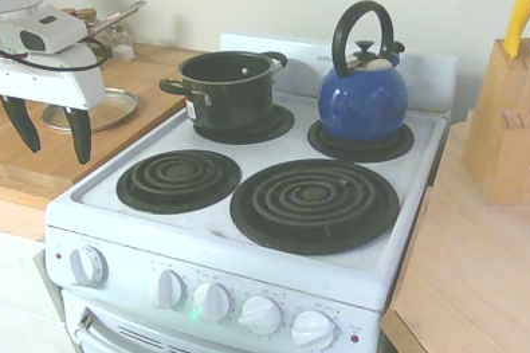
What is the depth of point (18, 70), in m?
0.66
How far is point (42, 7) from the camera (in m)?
0.63
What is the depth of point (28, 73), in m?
0.66
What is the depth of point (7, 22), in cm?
59.8
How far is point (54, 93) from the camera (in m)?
0.66
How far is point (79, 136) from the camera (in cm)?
70.6
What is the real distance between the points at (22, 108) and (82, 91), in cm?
14.8
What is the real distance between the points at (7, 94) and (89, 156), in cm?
12.8
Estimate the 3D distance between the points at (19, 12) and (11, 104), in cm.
15.7
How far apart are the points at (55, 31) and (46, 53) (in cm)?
2.9
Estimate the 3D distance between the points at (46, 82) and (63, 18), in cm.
8.3
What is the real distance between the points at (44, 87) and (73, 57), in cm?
7.0
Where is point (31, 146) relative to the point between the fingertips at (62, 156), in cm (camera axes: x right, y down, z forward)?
-4.2, -1.3, -0.4
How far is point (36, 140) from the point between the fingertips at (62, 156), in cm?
4.5
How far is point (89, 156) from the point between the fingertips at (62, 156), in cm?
4.8
